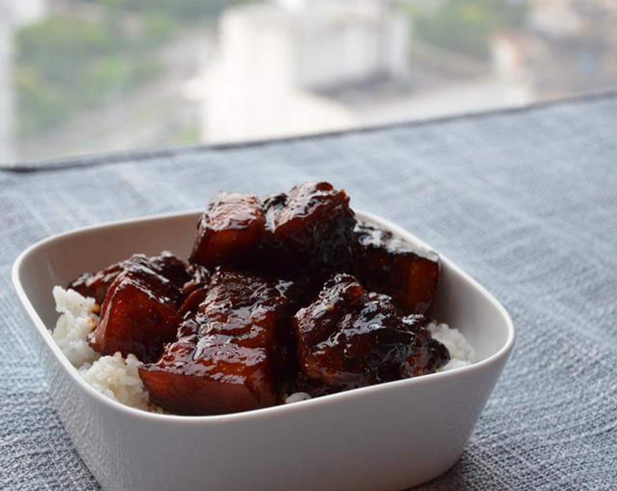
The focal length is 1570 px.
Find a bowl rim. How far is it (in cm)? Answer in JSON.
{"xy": [270, 409], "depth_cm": 43.1}
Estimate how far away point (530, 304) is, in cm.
60.4
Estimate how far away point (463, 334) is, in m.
0.515
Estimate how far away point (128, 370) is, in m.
0.465
